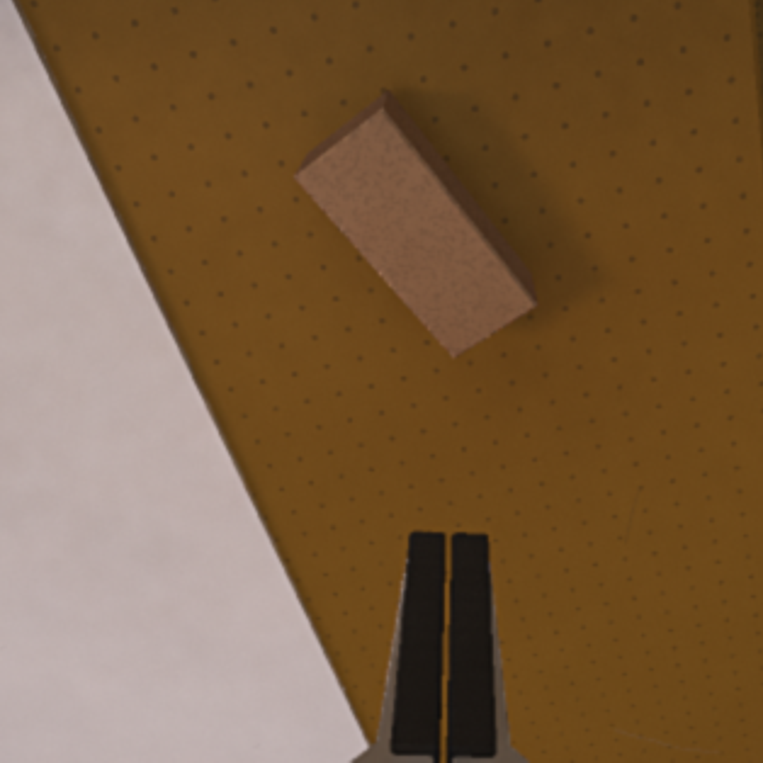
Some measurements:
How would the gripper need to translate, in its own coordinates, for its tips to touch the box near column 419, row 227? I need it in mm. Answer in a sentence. To land the fingertips on the box, translate the gripper 8 millimeters to the left, 35 millimeters up and 73 millimeters forward.
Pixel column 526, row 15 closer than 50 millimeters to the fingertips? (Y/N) N
